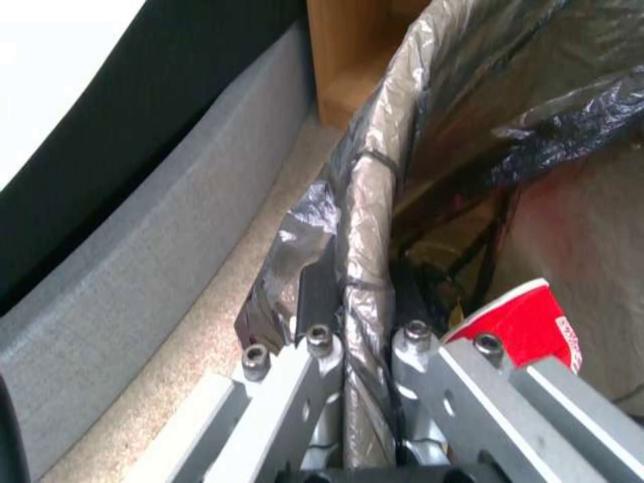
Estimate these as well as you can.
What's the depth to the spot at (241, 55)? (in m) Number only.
0.538
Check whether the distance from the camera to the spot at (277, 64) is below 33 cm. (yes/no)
No
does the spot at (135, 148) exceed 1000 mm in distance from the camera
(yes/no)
No
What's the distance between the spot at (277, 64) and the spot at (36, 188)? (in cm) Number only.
39.2
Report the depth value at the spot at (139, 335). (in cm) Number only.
53.2
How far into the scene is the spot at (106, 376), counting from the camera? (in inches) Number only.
20.2
